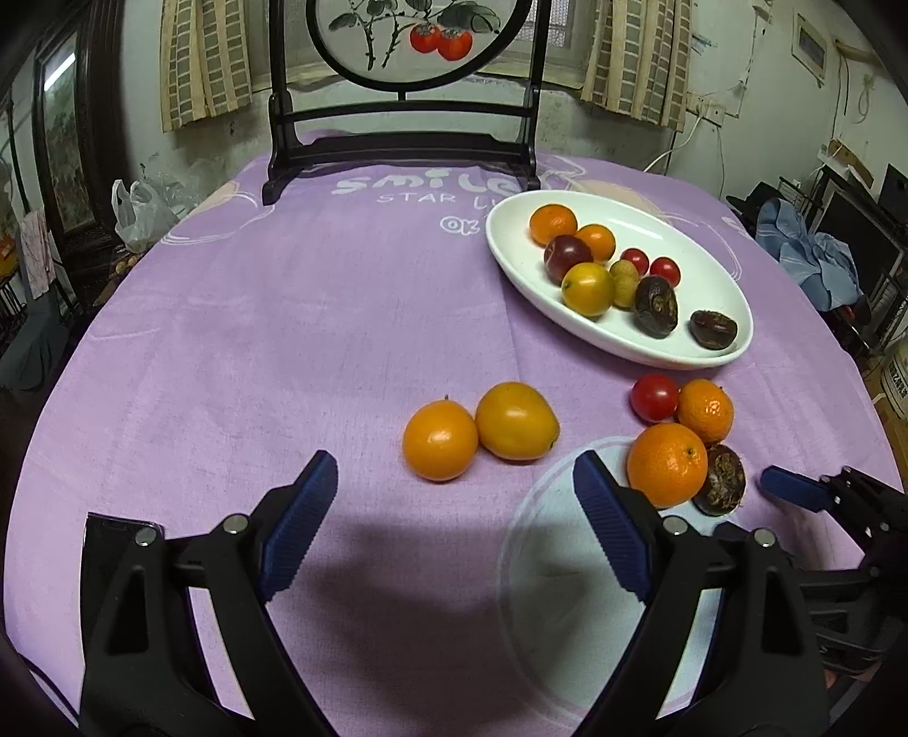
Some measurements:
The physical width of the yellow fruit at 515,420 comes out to 40 mm.
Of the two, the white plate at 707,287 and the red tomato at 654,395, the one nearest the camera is the red tomato.
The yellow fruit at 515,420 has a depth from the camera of 154 mm.
